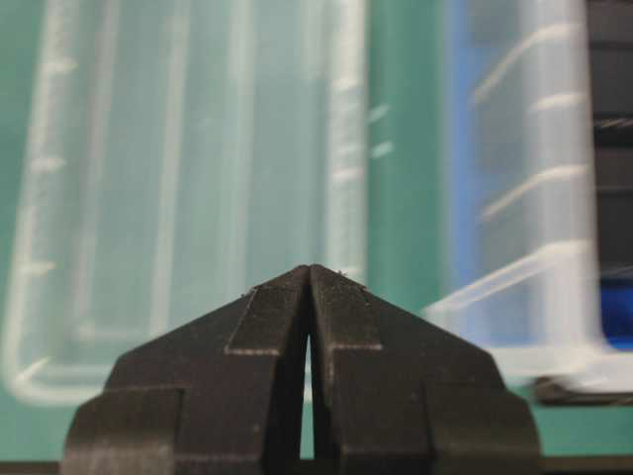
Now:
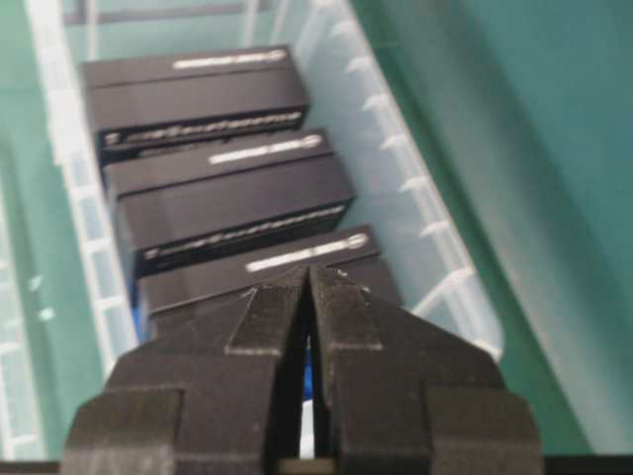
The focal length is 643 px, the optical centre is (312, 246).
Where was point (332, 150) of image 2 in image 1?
out of view
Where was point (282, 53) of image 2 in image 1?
out of view
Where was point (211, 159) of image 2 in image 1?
out of view
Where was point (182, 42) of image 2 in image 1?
out of view
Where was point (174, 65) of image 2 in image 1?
out of view
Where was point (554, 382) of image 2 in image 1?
out of view
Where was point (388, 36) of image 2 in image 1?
out of view
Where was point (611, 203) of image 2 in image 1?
out of view
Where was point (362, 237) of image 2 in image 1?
out of view
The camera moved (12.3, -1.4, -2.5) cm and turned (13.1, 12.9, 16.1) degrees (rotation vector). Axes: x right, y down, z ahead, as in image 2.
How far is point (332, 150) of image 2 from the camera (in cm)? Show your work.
Match in image 1: out of view, so can't triangulate
Depth by eye: about 42.9 cm
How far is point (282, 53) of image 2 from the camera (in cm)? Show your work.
Match in image 1: out of view, so can't triangulate
Depth by eye: about 45.5 cm
